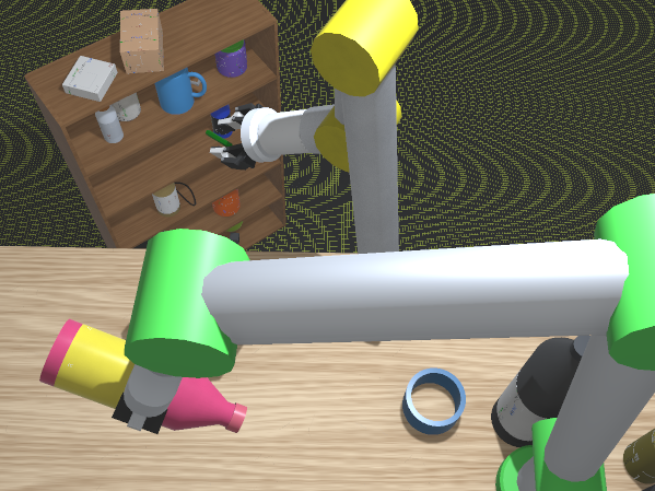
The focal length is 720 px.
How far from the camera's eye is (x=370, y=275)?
1.722 ft

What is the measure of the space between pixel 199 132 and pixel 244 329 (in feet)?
4.545

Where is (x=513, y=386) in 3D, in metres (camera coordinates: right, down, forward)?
(0.262, 0.199, 1.006)

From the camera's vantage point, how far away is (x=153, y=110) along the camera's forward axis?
167.8 cm

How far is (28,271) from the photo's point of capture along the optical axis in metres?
1.230

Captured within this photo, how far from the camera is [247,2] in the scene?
5.310 feet

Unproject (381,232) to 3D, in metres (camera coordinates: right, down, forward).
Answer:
(0.072, -0.017, 0.963)

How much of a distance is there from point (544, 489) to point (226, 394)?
0.498 meters

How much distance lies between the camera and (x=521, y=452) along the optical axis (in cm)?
106.4

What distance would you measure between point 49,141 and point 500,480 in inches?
78.84

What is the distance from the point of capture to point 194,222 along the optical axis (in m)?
2.134

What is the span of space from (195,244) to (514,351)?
75.3 centimetres

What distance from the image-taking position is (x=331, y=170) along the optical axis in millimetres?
2463

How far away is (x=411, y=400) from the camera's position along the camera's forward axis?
108.6 centimetres

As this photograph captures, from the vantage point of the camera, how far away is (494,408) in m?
1.108

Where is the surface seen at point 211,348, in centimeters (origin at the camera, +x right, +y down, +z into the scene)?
(-8.8, 7.8, 54.9)
